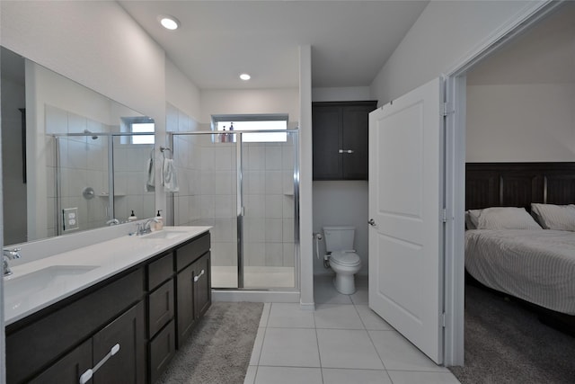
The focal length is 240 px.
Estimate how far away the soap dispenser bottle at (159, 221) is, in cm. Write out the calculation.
Endpoints: (158, 209), (158, 230)
True span ≈ 18.5 cm
Span in pixels = 230 - 209 = 21 px
Distance = focal length × true span / span in pixels = 240 × 18.5 / 21 = 211.4 cm
